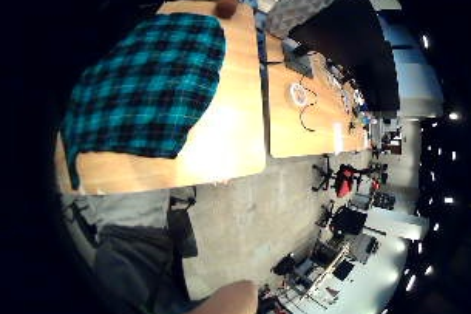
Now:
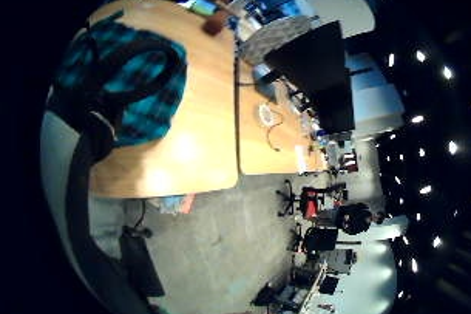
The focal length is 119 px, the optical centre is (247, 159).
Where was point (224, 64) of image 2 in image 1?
[246, 47]
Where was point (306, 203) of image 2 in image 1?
[341, 181]
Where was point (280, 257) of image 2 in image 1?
[307, 230]
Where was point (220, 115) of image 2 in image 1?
[246, 106]
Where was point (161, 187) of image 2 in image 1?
[200, 177]
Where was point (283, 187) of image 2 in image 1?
[320, 162]
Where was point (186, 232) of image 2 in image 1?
[224, 200]
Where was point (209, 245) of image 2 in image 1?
[244, 211]
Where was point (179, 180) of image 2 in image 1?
[214, 170]
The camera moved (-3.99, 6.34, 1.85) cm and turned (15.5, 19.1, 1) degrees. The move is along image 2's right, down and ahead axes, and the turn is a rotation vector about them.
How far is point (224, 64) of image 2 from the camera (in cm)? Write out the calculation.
In image 1: (246, 47)
Lens distortion: too large to triangulate
Estimated depth ≈ 35.7 cm
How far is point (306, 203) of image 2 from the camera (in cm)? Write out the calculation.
In image 1: (341, 181)
Lens distortion: too large to triangulate
Estimated depth ≈ 155.3 cm
